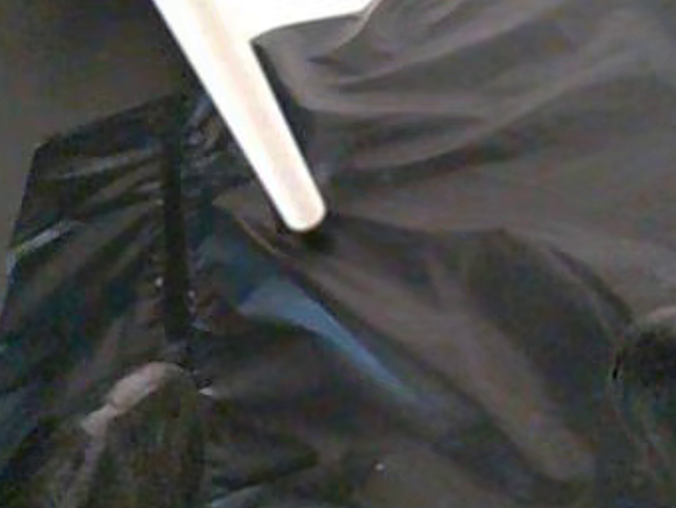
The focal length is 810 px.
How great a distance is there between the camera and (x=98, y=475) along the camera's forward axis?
7.1 cm

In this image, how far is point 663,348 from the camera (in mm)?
90

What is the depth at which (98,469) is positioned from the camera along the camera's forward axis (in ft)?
0.236

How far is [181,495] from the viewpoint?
0.098 meters

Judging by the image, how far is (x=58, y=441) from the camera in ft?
0.241

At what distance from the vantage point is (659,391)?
0.299 ft
